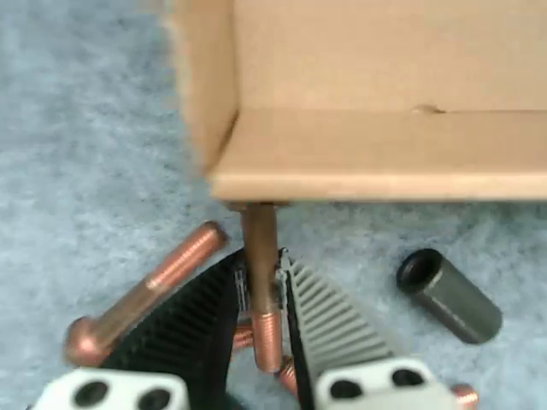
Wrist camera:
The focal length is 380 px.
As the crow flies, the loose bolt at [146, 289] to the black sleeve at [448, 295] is 100 mm.
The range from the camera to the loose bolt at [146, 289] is 134 mm.
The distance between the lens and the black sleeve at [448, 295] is 123 mm.
